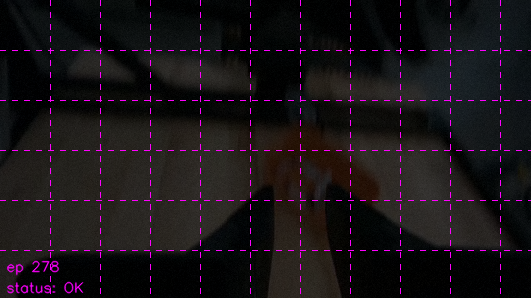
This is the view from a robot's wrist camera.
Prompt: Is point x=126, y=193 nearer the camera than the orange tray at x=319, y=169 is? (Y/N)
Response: Y

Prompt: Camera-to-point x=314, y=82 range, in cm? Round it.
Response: I'd say 61 cm.

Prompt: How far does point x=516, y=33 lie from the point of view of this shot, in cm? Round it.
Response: I'd say 378 cm.

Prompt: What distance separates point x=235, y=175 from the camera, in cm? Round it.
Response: 40 cm or so.

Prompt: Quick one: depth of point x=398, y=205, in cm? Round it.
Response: The depth is 42 cm.

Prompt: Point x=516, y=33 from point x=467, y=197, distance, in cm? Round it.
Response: Around 489 cm.

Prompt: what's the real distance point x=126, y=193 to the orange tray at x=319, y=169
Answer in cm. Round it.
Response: About 27 cm apart.

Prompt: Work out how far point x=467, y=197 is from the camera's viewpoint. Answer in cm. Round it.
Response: Its depth is about 46 cm.

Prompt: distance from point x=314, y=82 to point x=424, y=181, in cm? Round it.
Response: Somewhere around 30 cm.

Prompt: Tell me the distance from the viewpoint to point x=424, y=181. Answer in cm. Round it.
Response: It's roughly 47 cm from the lens.

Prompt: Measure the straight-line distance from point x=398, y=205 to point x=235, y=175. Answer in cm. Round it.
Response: About 26 cm apart.

